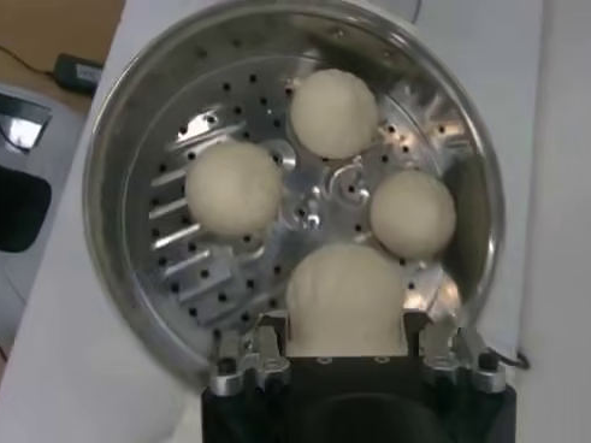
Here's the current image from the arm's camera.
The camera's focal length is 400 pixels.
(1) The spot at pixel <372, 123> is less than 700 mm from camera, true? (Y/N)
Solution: Y.
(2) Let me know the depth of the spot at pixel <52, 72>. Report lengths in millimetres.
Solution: 1163 mm.
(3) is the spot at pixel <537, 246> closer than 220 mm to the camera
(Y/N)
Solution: N.
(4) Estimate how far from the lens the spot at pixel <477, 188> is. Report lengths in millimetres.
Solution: 306 mm.
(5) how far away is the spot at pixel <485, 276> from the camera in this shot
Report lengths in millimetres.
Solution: 283 mm.
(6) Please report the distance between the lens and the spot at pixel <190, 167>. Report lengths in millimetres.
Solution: 320 mm.
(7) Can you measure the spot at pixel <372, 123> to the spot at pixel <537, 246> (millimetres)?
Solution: 363 mm.
